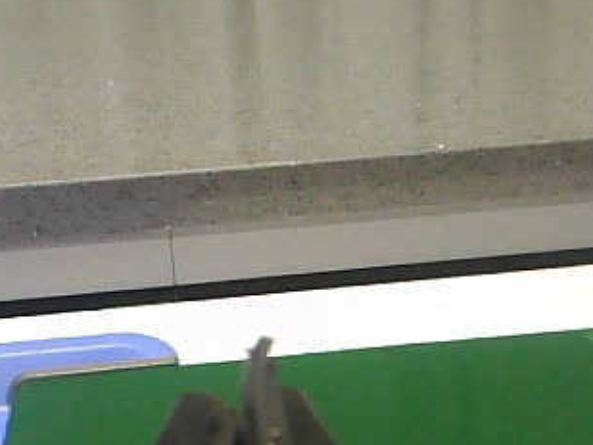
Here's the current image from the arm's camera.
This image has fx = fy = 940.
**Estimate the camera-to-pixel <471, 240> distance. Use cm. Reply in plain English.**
Approximately 63.1 centimeters.

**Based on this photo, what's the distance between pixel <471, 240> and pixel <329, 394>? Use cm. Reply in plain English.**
Looks like 24.8 centimeters.

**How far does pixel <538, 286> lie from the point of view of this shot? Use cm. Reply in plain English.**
Maybe 62.6 centimeters.

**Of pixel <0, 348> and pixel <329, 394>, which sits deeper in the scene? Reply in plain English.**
My answer is pixel <0, 348>.

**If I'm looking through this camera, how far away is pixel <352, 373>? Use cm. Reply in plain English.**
Maybe 42.7 centimeters.

